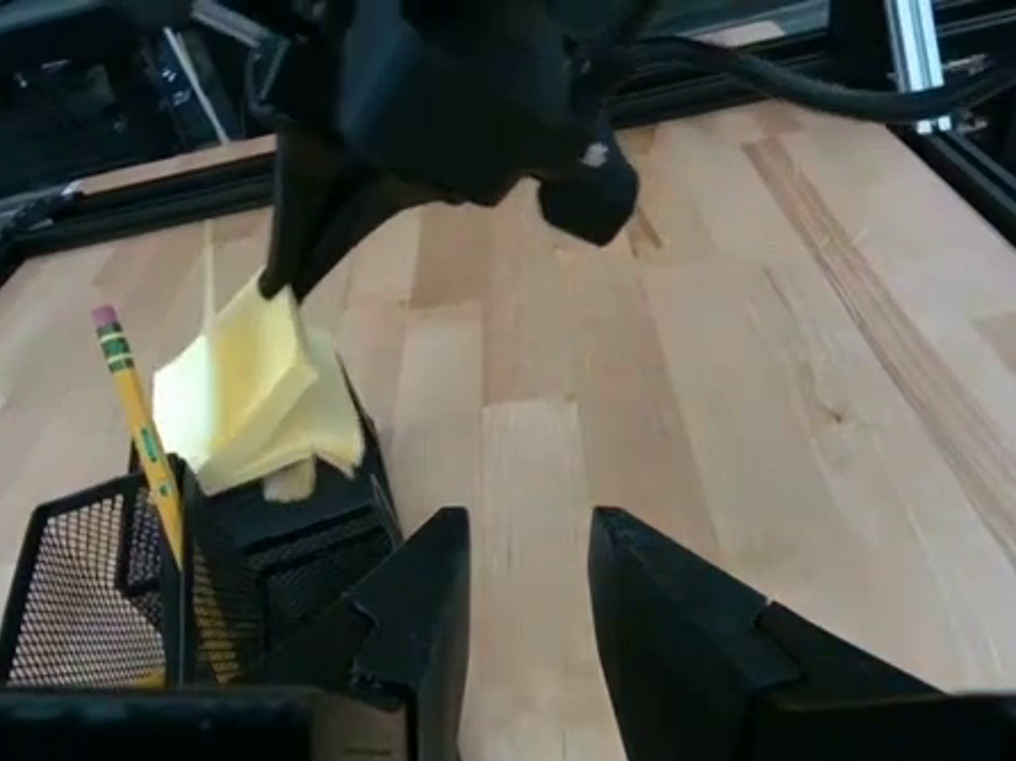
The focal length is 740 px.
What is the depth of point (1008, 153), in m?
0.596
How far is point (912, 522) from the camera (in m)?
0.281
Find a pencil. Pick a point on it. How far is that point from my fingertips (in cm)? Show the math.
Where the fingertips would meet: pixel (528, 548), depth ≈ 11.0 cm
Pencil: pixel (176, 527), depth ≈ 22.8 cm
Ahead = object depth − fingertip depth = 22.8 − 11.0 = 11.8 cm
Right of the fingertips ≈ -9.8 cm
Down from the fingertips ≈ 1.5 cm
Straight-line distance = √(ahead² + right² + down²) = √(11.8² + (-9.8)² + 1.5²) = 15.4 cm
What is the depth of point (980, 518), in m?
0.276
